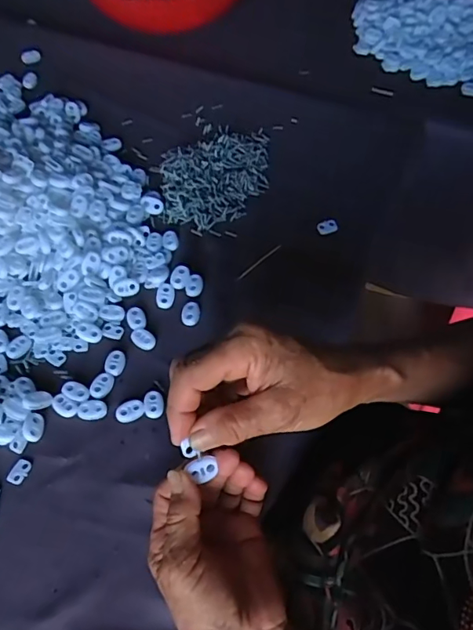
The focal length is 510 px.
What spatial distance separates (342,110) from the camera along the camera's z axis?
0.597 metres

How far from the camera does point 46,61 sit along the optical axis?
668 mm

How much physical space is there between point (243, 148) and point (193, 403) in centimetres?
35.7

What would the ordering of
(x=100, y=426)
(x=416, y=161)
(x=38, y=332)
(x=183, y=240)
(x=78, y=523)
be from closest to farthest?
(x=78, y=523)
(x=100, y=426)
(x=38, y=332)
(x=183, y=240)
(x=416, y=161)

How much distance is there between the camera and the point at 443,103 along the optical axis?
2.066 ft

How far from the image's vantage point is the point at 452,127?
1.969 ft

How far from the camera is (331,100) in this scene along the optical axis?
610mm

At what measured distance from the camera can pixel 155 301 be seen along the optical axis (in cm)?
45.0

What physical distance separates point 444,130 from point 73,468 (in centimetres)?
52.4

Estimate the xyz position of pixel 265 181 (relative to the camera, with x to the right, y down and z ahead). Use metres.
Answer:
(0.029, -0.131, 0.540)

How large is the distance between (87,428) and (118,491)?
0.058 m

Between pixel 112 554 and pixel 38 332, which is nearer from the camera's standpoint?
pixel 112 554

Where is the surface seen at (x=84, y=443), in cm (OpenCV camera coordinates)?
(-11.6, 9.8, 37.5)

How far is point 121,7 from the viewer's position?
65.9 centimetres

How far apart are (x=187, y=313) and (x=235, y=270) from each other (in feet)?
0.213

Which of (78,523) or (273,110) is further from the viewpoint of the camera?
(273,110)

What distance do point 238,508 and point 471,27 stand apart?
2.104ft

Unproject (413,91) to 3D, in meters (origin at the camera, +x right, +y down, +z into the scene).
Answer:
(0.206, -0.254, 0.640)

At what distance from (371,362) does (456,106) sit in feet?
1.487

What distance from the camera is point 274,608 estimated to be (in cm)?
26.5

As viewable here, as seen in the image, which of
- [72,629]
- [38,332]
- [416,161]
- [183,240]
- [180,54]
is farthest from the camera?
[180,54]

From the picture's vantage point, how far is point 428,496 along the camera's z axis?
0.276 metres

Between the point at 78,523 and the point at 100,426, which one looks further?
the point at 100,426
